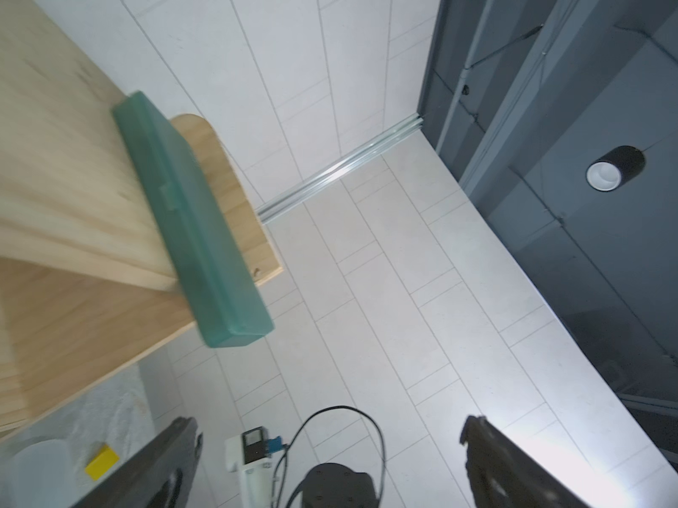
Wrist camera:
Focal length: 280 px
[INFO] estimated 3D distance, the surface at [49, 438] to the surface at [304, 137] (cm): 68.6
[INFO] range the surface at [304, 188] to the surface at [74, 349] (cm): 62.5
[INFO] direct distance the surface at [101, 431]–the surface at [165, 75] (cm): 59.1
